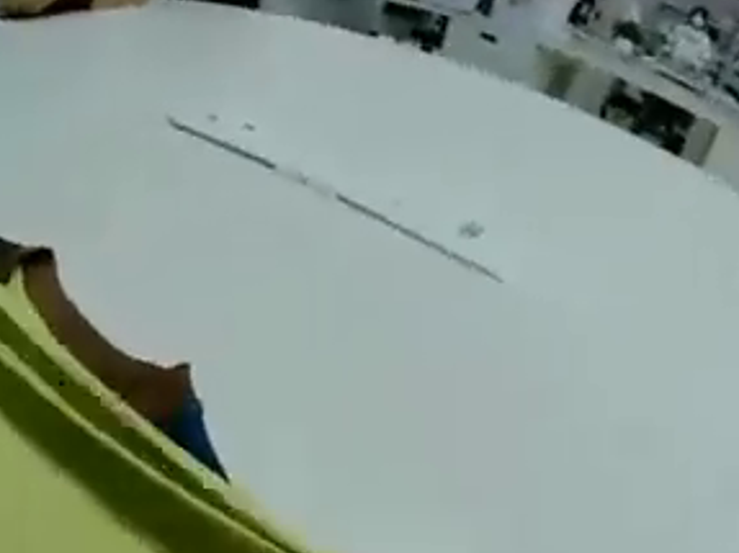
Query: how far away is the spot at x=130, y=482 from the camera in this shot
(Unit: cm) Reply in plain English.
Result: 13.6 cm from the camera.
Query: From the camera's point of view, is the spot at x=459, y=353 or the spot at x=312, y=173 farther away? Reply in plain English.
Result: The spot at x=312, y=173 is deeper.
Query: The spot at x=361, y=533 is how far from the camera in cm? Reply in plain English.
Result: Its depth is about 15.2 cm.
Query: does the camera sit more than 400 cm from the spot at x=482, y=37
Yes or no?
Result: no
Query: How far does the spot at x=256, y=317 sit from the spot at x=130, y=482 in cm? Reply in plain English.
Result: Estimated: 10.3 cm.
Query: What's the camera depth reading for the spot at x=256, y=317 in cm? Reply in plain English.
Result: It's roughly 22.9 cm from the lens.
Query: The spot at x=634, y=438 — depth in cm? Reply in plain English.
Result: Depth: 20.9 cm.
